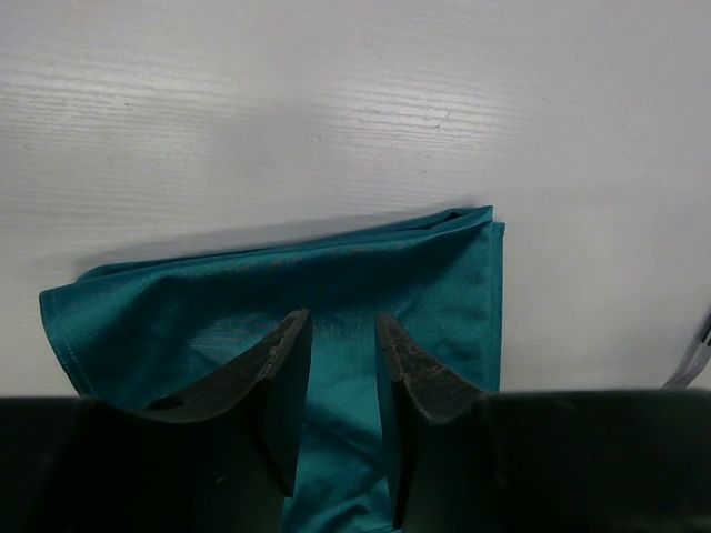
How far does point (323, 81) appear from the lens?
0.737 feet

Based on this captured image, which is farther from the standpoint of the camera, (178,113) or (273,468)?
(178,113)

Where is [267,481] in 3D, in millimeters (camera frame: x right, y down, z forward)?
(-17, 38, 79)

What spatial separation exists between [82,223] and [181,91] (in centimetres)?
8.3

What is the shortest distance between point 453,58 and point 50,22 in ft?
0.637

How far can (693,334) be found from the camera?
1.136 feet

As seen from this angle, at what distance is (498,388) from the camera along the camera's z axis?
29.7 centimetres

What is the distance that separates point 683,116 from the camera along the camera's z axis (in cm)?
28.4

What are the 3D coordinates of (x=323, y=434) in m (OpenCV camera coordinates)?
(-0.023, 0.107, 0.287)

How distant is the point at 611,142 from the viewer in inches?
10.90

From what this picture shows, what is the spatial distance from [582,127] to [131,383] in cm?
30.5

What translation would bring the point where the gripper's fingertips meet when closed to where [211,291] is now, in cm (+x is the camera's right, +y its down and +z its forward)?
(-7.3, -0.6, 8.3)

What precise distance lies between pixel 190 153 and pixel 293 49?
7.4 centimetres

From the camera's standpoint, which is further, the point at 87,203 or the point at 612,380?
the point at 612,380

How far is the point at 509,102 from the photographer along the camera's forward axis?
252 millimetres

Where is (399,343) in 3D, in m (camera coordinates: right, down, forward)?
(0.010, 0.018, 0.110)

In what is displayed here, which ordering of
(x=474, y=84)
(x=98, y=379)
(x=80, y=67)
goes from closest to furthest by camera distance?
(x=80, y=67) → (x=98, y=379) → (x=474, y=84)

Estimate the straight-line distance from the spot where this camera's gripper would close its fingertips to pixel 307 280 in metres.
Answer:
0.103

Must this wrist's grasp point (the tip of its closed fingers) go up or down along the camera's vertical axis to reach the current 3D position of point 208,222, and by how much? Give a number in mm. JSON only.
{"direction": "up", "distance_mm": 43}

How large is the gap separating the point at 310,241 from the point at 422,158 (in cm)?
8.0

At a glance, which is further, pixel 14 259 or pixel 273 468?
pixel 14 259

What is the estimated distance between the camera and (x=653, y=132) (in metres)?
0.282

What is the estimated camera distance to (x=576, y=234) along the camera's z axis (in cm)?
29.1

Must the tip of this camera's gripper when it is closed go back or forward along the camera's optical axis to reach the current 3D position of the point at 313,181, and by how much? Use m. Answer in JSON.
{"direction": "forward", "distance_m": 0.089}

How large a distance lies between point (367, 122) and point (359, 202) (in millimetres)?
44

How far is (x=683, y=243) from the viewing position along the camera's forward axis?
31.6cm

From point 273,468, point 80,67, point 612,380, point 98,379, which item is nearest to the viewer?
point 273,468
